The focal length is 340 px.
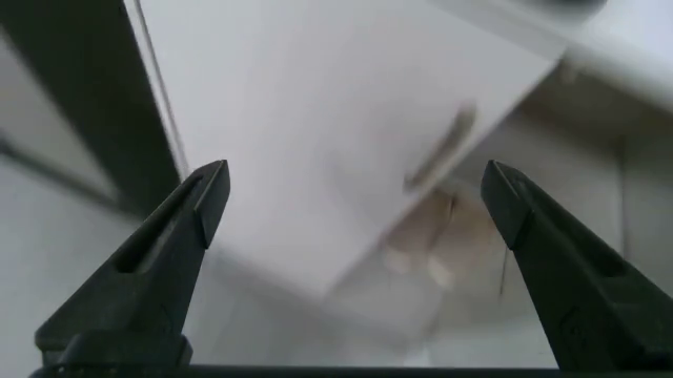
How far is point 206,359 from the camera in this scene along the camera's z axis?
65.5 centimetres

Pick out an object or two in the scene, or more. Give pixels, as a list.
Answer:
- slim vertical metal handle (442, 147)
